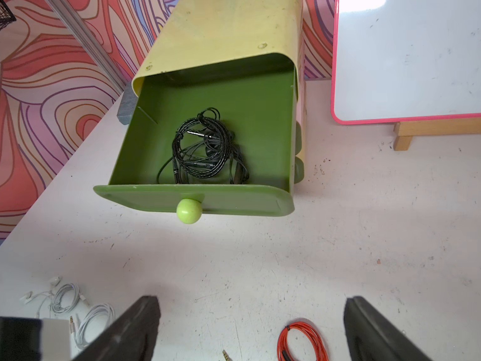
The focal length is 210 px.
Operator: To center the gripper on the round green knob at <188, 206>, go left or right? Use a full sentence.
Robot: To bring the tool in line with the round green knob at <188, 206>, nudge it left.
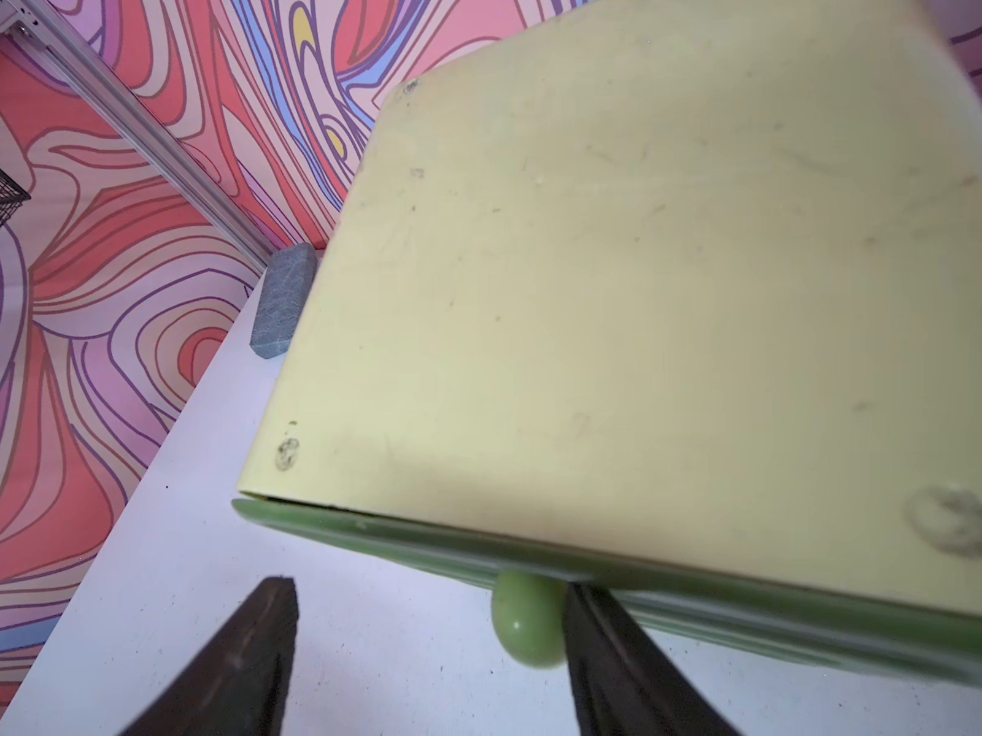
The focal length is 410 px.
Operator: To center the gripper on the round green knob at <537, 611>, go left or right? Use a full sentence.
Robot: To bring the tool in line with the round green knob at <537, 611>, nudge it right.
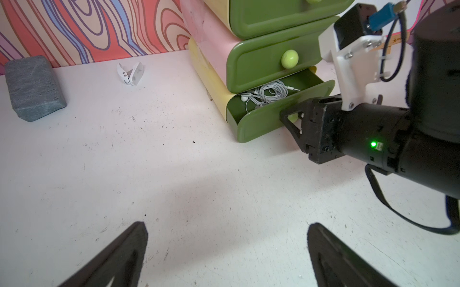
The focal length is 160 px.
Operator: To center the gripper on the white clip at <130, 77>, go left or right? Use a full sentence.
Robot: To bring the tool in line with the white clip at <130, 77>, nudge it left.
